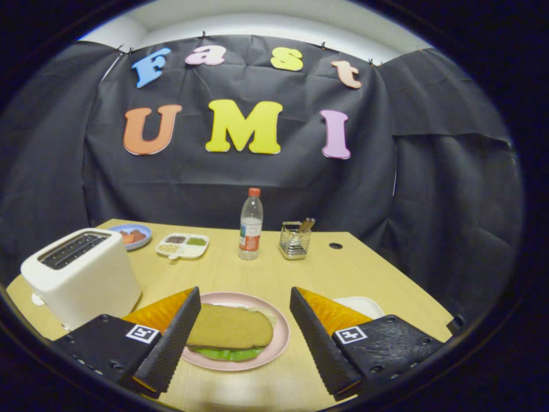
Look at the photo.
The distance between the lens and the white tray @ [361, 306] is 0.326 metres.
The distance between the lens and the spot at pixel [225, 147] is 0.811 metres.
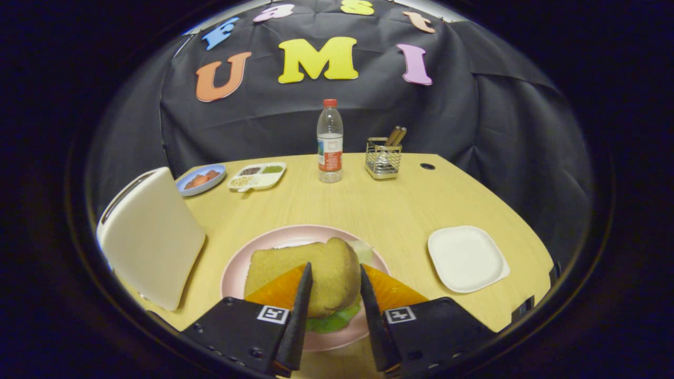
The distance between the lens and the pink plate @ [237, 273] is 0.161 metres.
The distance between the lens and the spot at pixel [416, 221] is 0.304 metres.
